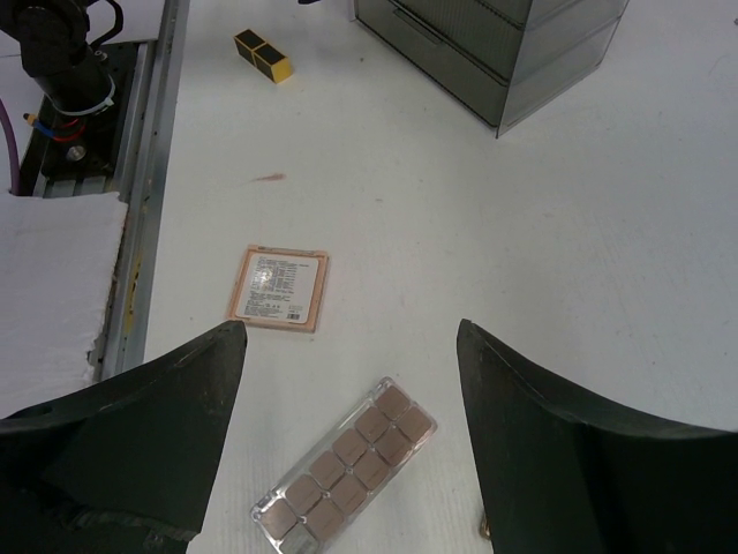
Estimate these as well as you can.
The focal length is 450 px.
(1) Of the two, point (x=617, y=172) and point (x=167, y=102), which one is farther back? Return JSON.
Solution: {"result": "point (x=167, y=102)"}
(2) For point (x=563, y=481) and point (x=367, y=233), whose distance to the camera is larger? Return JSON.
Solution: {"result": "point (x=367, y=233)"}
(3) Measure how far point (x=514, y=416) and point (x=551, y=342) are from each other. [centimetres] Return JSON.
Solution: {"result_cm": 27.6}
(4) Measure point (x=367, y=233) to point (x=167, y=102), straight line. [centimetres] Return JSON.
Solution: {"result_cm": 29.2}
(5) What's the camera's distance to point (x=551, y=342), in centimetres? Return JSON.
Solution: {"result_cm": 34.5}
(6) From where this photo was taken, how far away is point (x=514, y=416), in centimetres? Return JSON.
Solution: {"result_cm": 9.3}
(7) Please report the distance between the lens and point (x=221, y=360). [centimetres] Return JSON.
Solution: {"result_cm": 12.8}
